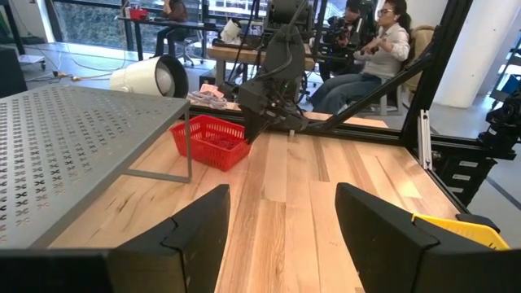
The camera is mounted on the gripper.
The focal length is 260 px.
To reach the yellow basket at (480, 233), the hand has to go right.
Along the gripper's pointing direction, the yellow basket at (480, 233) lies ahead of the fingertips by 0.200 meters.
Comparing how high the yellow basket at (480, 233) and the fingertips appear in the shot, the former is lower.
